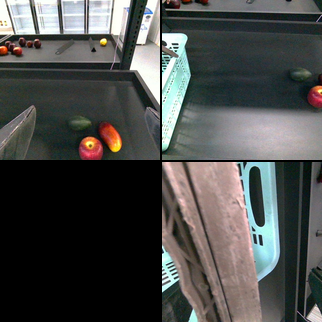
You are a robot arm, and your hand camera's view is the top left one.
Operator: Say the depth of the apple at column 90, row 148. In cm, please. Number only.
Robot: 42.0
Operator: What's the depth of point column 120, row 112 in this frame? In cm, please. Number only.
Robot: 63.0
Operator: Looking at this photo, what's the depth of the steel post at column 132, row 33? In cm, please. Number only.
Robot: 71.2
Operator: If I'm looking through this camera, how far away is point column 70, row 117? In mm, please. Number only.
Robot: 547
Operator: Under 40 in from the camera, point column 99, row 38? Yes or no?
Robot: No.
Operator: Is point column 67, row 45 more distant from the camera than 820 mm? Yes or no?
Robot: Yes.
